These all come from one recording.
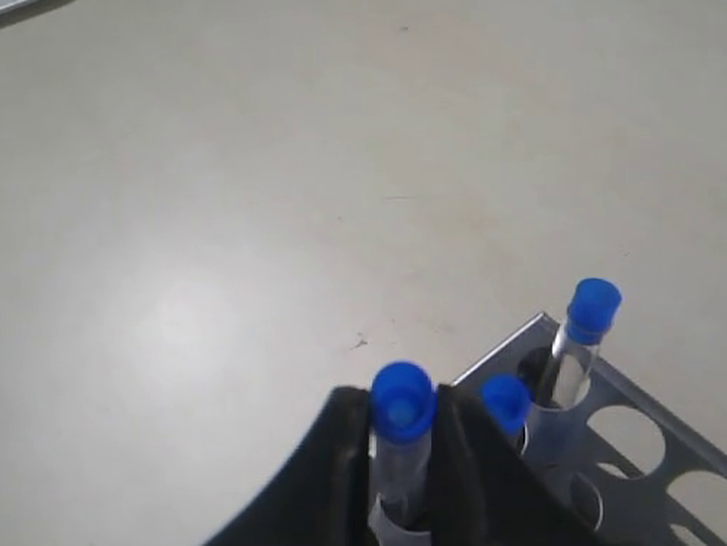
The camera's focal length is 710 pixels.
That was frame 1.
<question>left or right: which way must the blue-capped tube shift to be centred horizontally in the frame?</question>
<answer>Left</answer>
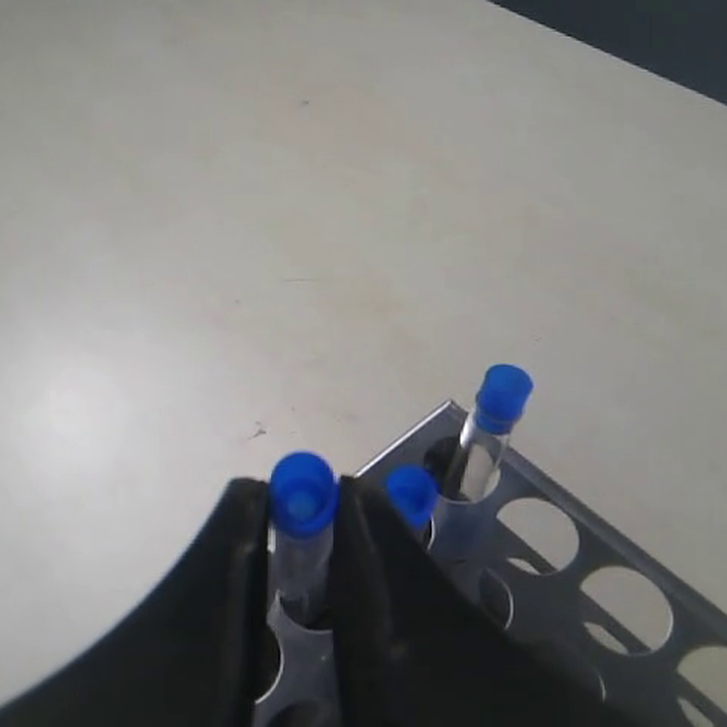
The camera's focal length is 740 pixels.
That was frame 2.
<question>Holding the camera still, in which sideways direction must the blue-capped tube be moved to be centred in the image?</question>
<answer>Left</answer>
